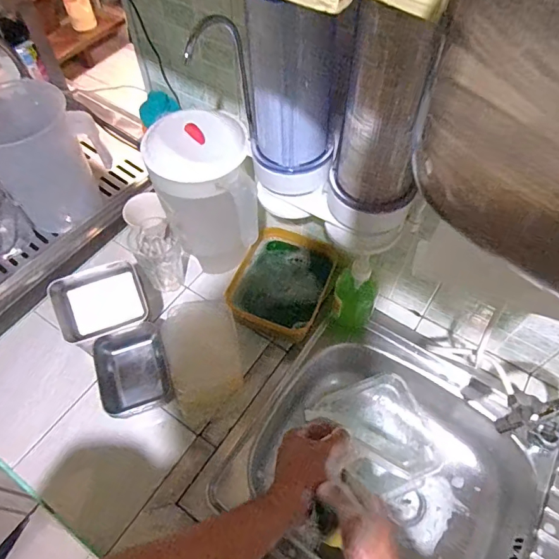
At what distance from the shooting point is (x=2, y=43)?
1134 millimetres

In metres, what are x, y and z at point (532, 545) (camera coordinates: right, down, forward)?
(0.359, 0.378, 0.622)

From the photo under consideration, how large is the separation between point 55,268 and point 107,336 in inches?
12.38

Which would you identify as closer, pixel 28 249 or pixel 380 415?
pixel 380 415

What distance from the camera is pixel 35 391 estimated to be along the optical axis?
2.485 feet

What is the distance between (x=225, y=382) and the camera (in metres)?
0.739

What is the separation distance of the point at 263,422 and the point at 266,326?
6.42 inches

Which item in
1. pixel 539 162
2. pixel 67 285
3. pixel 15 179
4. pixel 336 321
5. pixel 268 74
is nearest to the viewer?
pixel 539 162

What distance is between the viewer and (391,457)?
31.62 inches

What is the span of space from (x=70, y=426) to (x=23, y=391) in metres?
0.139

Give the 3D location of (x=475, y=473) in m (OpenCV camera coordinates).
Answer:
(0.346, 0.342, 0.771)

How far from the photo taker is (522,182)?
119 millimetres

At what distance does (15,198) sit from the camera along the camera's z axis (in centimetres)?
89.2

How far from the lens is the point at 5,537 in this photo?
1.257 metres

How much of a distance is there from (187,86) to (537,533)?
873 millimetres

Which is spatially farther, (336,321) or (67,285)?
(336,321)

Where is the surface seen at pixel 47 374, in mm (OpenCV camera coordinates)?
(-409, 167, 772)

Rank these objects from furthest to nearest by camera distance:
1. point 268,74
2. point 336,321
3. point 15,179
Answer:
1. point 15,179
2. point 336,321
3. point 268,74

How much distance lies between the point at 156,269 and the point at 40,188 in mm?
353

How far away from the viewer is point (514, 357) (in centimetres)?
74.4

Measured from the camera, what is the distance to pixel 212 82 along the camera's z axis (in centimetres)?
70.0

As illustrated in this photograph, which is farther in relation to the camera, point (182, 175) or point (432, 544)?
point (432, 544)

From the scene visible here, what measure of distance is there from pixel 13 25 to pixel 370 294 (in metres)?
1.156
